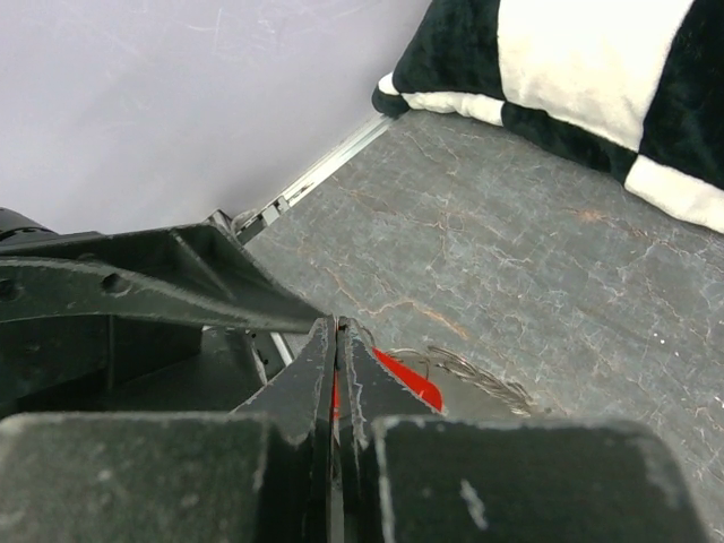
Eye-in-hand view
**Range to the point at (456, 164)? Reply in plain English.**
Estimated at 0.571 m.

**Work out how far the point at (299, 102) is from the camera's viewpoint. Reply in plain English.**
0.643 m from the camera.

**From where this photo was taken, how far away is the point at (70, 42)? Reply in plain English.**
Approximately 0.469 m.

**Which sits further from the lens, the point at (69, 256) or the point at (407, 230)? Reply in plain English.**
The more distant is the point at (407, 230).

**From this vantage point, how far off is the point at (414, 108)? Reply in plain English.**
0.618 m or so.

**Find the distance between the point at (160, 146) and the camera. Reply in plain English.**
Depth: 0.590 m.

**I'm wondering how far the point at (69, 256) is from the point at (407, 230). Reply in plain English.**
approx 0.422 m

